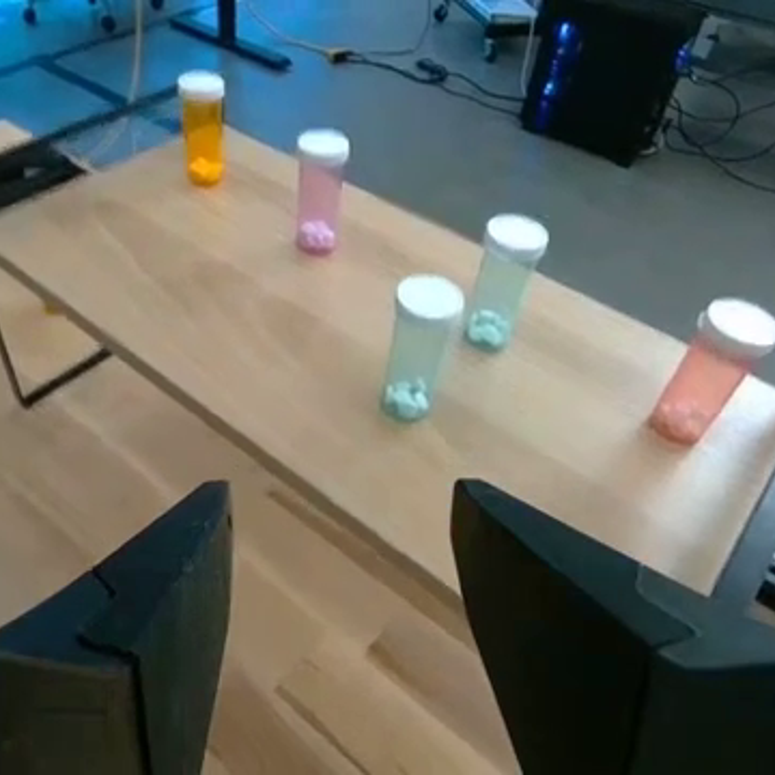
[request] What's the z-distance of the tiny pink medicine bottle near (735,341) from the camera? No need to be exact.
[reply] 10 inches.
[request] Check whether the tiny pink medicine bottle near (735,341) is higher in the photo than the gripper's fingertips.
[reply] Yes.
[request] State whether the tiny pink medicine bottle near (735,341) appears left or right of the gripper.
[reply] Right.
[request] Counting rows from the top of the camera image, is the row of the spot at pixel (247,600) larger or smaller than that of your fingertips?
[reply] Larger.
